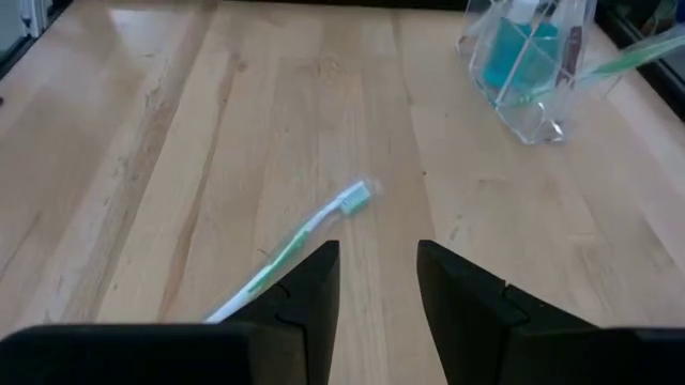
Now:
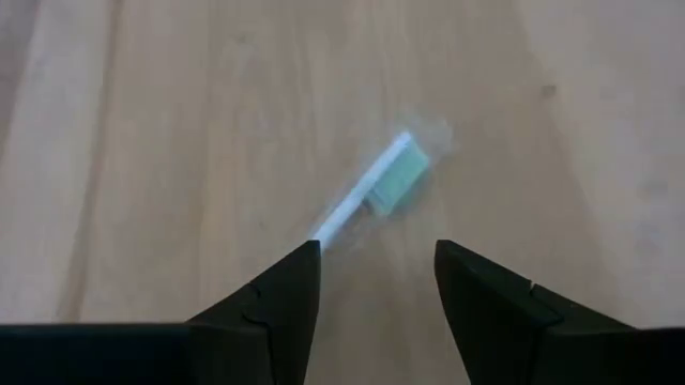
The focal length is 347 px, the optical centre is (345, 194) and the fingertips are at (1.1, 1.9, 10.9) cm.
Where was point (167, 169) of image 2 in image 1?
[243, 179]
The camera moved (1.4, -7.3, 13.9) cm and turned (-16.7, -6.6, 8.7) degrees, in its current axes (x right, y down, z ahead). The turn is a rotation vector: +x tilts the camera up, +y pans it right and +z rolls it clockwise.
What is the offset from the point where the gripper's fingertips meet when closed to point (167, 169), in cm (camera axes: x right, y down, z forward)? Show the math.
Same point in image 1: (243, 179)
Lens distortion: small
With the camera's turn undone = (243, 179) rotated by (16.7, 6.6, -8.7) degrees = (272, 89)
Disparity in x = 272 - 167 = 105 px
Pixels from centre = 272 - 345 = -73 px
Depth = (focal length · move right - pixels from centre · move ahead) / disparity = (347 · 1.4 - (-73) · 13.9) / 105 = (485.8 - (-1014.7)) / 105 = 1500.5 / 105 = 14.3 cm
Right of the camera = (x - centre x) · depth / focal length = (167 - 345) · 14.3 / 347 = -7.3 cm
Down from the camera = (y - centre y) · depth / focal length = (169 - 194) · 14.3 / 347 = -1.0 cm
Offset = (right, down, depth) - fingertips = (-7.3, -1.0, 14.3) - (1.1, 1.9, 10.9) = (-8.4, -2.9, 3.4) cm
Would the fingertips close on that exact spot? no
